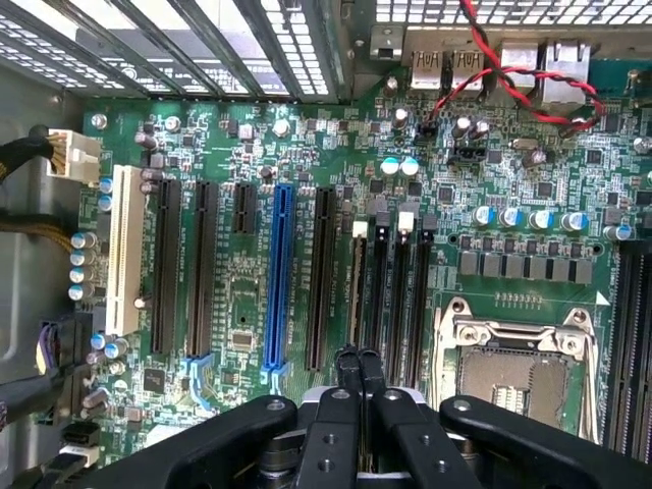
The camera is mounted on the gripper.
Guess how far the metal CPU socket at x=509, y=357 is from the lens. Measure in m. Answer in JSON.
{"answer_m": 0.191}
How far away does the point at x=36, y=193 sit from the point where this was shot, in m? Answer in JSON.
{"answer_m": 0.200}
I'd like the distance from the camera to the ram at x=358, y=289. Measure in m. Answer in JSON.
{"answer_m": 0.197}
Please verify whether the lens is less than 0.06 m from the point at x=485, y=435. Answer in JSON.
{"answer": false}
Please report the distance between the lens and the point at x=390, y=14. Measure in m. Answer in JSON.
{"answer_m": 0.154}
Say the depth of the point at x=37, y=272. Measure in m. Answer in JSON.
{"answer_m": 0.201}
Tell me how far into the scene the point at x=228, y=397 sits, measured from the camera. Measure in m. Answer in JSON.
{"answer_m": 0.210}
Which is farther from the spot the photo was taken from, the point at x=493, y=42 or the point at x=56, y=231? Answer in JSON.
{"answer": "point at x=56, y=231"}
